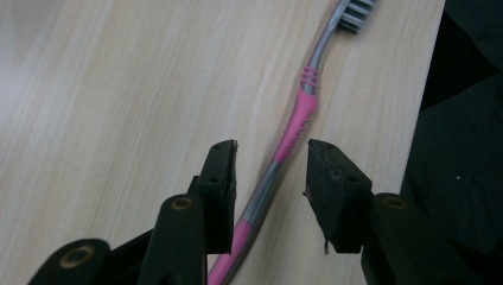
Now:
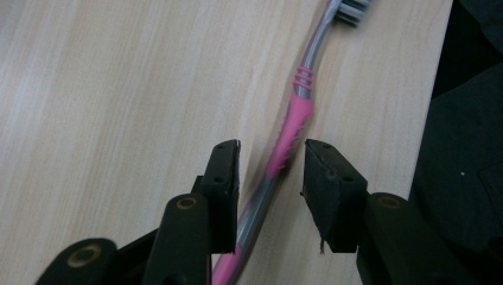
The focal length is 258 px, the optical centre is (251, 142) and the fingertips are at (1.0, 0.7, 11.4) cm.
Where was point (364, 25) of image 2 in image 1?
[364, 32]
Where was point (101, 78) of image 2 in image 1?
[127, 75]
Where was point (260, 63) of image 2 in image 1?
[271, 64]
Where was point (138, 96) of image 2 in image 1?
[160, 91]
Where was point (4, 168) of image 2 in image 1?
[30, 166]
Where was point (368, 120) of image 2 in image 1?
[366, 115]
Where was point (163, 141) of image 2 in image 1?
[181, 131]
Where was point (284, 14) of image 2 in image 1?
[293, 22]
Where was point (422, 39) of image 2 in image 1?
[415, 46]
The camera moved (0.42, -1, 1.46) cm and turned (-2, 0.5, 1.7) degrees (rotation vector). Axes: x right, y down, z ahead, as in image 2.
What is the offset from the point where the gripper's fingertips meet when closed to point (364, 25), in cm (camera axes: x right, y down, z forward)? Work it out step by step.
Same point in image 1: (364, 32)
Lens distortion: small
With the camera's turn undone = (364, 32) rotated by (2, -0.5, -1.7) degrees = (360, 18)
Shift in y = 18 - 25 = -7 px, too small to triangulate
Depth by eye: about 12.3 cm
Right of the camera = (x - centre x) * depth / focal length = (364 - 251) * 12.3 / 258 = 5.4 cm
Down from the camera = (y - centre y) * depth / focal length = (25 - 142) * 12.3 / 258 = -5.6 cm
From the fingertips = (right, down, depth) - fingertips = (5.4, -5.6, 12.3) - (1.0, 0.7, 11.4) = (4.4, -6.3, 0.9) cm
Between the fingers? no
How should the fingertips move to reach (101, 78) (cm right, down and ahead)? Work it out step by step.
Same point in image 1: (127, 75)
Lens distortion: small
With the camera's turn undone = (127, 75) rotated by (2, -0.5, -1.7) degrees = (121, 69)
Shift in x = 121 - 101 = 20 px
Pixels from centre = 121 - 251 = -130 px
Depth = (focal length * move right - pixels from centre * move ahead) / shift = (258 * 0.42 - (-130) * 1.46) / 20 = (108.36 - (-189.8)) / 20 = 298.16 / 20 = 14.9 cm
Right of the camera = (x - centre x) * depth / focal length = (101 - 251) * 14.9 / 258 = -8.7 cm
Down from the camera = (y - centre y) * depth / focal length = (78 - 142) * 14.9 / 258 = -3.7 cm
From the fingertips = (right, down, depth) - fingertips = (-8.7, -3.7, 14.9) - (1.0, 0.7, 11.4) = (-9.7, -4.4, 3.5) cm
Between the fingers? no
